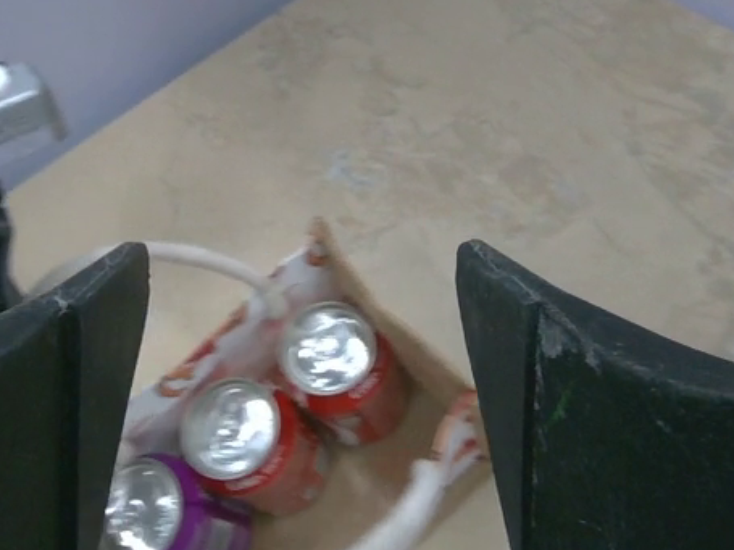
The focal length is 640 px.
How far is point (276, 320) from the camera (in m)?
0.386
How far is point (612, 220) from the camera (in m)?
0.481
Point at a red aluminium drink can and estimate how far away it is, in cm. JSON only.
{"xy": [255, 452], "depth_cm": 33.4}
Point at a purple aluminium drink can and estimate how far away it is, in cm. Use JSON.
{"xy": [162, 520], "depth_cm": 32.6}
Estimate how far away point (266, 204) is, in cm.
56.6
